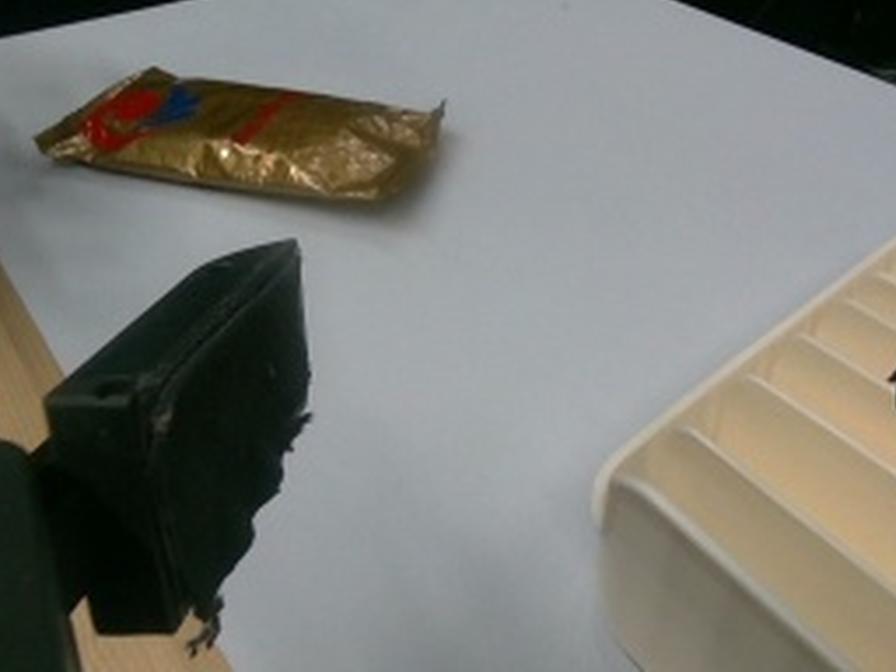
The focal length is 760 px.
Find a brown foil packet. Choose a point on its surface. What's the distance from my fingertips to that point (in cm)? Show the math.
Where the fingertips would meet: at (587, 295), depth ≈ 11.2 cm
Brown foil packet: at (215, 134), depth ≈ 38.1 cm
Ahead = object depth - fingertip depth = 38.1 - 11.2 = 26.9 cm
Right of the fingertips ≈ -16.5 cm
Down from the fingertips ≈ -6.5 cm
Total distance = √(ahead² + right² + down²) = √(26.9² + (-16.5)² + (-6.5)²) = 32.2 cm
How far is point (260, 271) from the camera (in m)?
0.087
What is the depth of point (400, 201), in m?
0.384
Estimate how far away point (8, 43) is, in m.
0.505
